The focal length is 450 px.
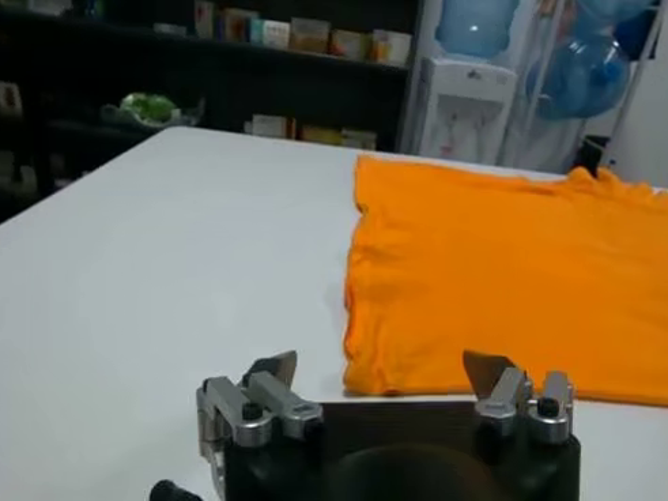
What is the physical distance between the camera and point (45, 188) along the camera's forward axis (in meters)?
1.83

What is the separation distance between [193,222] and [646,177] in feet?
7.45

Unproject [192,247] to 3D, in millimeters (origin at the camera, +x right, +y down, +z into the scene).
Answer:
(-113, -3, 367)

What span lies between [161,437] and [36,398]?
0.220 feet

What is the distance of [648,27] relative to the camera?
1.44 meters

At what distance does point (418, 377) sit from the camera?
250 mm

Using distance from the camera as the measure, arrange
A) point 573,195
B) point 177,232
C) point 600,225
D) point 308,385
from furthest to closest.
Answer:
1. point 573,195
2. point 600,225
3. point 177,232
4. point 308,385

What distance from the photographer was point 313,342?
0.28 m

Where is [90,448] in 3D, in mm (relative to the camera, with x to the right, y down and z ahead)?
(-105, 86, 199)

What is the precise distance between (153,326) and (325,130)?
1.73 metres

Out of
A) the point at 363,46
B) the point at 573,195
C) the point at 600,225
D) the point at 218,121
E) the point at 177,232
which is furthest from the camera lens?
the point at 218,121

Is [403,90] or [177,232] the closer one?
[177,232]

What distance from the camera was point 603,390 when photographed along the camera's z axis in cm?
25.0

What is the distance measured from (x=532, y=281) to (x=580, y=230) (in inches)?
6.37

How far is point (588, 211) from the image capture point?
0.53m

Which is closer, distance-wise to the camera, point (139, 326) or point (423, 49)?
point (139, 326)

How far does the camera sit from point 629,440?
0.731 feet

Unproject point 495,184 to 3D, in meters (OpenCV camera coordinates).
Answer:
(0.214, -0.087, 0.577)

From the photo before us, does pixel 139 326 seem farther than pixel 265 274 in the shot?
No

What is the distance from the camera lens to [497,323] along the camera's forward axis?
0.998ft

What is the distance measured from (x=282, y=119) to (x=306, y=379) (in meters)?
1.75

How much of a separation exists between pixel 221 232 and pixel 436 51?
1545 mm

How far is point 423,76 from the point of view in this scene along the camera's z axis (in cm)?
168.7
